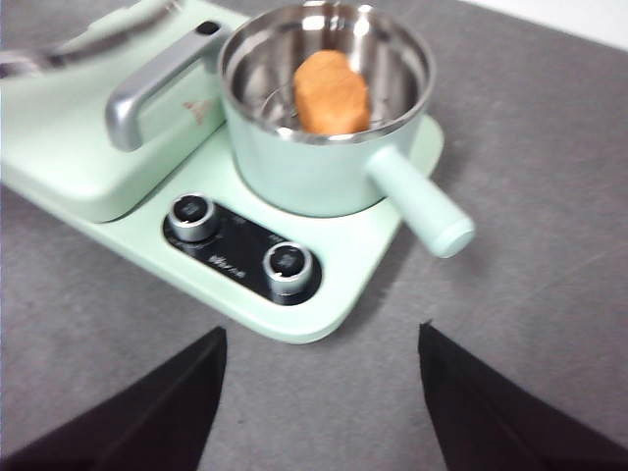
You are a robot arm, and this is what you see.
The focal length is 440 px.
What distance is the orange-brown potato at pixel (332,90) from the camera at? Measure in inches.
12.4 in
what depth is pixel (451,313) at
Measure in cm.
37.2 cm
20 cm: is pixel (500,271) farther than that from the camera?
yes
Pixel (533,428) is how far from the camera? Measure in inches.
2.9 in
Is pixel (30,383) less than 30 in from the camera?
yes
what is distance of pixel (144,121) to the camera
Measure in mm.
346 mm
